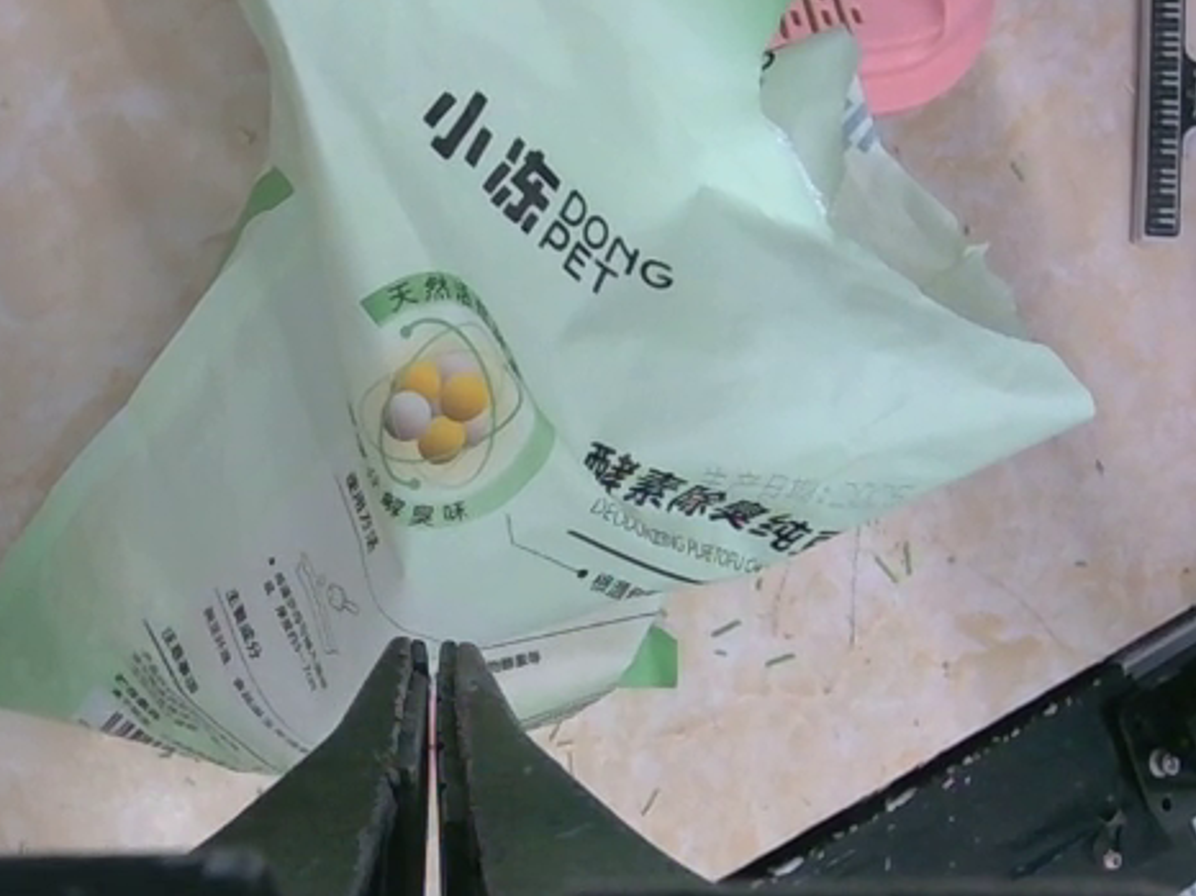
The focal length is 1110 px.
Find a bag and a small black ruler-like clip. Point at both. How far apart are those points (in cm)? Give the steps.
Bag: pixel (601, 335), depth ≈ 23.0 cm
Small black ruler-like clip: pixel (1181, 91), depth ≈ 54.5 cm
Offset across the image ≈ 38.1 cm
Depth offset = 54.5 - 23.0 = 31.5 cm
Distance = √(offset across the image² + depth offset²) = √(38.1² + 31.5²) = 49.4 cm
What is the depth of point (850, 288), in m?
0.238
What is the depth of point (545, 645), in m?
0.298
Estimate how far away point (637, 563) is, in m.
0.239
